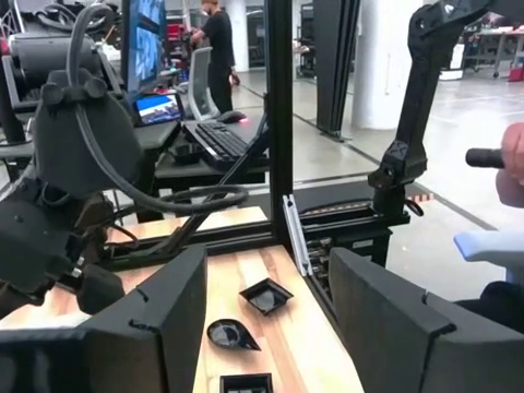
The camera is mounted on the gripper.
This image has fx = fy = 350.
Operator: Jaw opening for the small dark plate at column 266, row 295 (mm)? Use a full sentence.
Robot: A grasp on the small dark plate at column 266, row 295 requires a jaw opening of about 53 millimeters.
Operator: Camera distance of the small dark plate at column 266, row 295 (mm)? Use a full sentence.
Robot: The camera sees the small dark plate at column 266, row 295 at a depth of 563 millimeters.
